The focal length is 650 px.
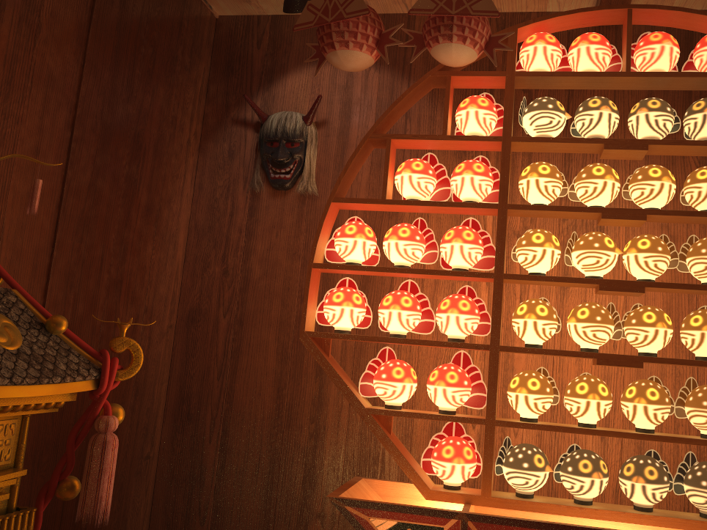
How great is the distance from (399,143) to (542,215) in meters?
0.53

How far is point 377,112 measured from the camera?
111 inches

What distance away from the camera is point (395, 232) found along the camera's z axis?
81.1 inches

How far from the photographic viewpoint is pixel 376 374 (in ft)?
6.66

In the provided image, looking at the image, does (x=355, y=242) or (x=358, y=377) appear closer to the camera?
(x=355, y=242)

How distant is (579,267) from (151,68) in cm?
179

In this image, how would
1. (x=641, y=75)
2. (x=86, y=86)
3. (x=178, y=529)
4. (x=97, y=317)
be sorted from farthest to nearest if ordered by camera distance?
1. (x=178, y=529)
2. (x=97, y=317)
3. (x=86, y=86)
4. (x=641, y=75)

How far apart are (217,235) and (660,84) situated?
1871 millimetres

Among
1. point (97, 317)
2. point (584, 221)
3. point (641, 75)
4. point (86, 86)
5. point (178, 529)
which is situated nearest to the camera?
point (641, 75)

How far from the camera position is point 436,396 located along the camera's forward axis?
1.95m

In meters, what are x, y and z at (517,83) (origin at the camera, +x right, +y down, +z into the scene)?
(0.54, -0.60, 2.10)

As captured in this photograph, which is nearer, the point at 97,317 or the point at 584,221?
the point at 97,317

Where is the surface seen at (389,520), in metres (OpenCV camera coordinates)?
(0.10, 0.71, 1.81)

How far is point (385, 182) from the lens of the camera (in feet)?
6.89

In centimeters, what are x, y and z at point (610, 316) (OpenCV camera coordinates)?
(77, 15, 189)

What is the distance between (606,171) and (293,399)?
1533 mm

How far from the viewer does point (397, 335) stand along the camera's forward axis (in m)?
2.04

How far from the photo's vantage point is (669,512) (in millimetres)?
1814

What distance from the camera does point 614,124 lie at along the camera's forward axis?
1.97m

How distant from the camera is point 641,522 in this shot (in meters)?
1.76

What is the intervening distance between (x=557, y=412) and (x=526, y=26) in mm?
1417

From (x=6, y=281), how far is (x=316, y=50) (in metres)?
1.14

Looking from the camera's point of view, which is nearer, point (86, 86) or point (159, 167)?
point (86, 86)
